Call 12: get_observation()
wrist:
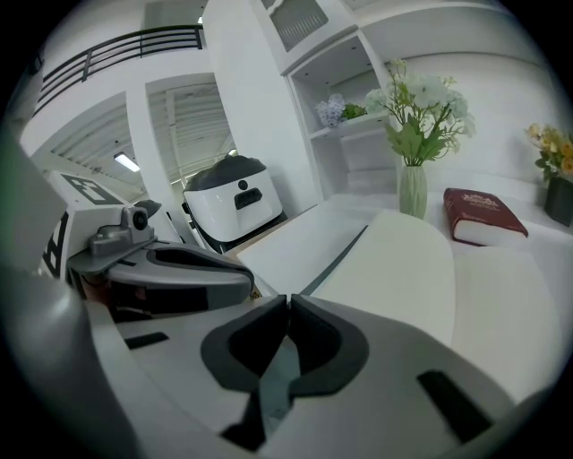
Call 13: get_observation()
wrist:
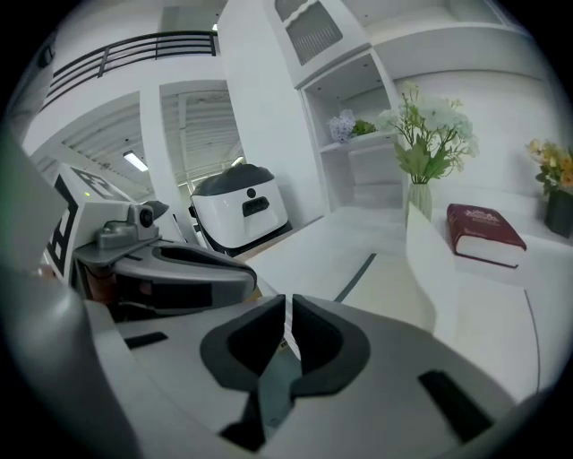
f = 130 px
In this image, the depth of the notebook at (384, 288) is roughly 17.6 cm.
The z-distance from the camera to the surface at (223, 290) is 8.3 cm.
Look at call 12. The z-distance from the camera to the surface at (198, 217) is 68.5 cm.
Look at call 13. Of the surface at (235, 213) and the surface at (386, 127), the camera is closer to the surface at (386, 127).
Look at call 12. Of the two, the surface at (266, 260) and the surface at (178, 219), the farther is the surface at (178, 219).
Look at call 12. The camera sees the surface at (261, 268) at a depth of 27.5 cm.
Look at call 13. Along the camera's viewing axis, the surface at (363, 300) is 17.0 cm out.
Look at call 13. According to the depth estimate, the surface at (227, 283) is 8.4 cm from the camera.
